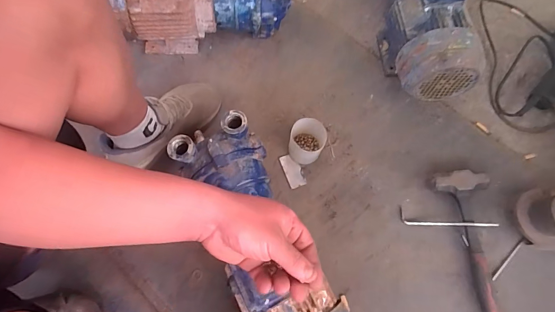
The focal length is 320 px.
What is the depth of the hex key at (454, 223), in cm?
68.6
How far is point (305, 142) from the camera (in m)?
0.692
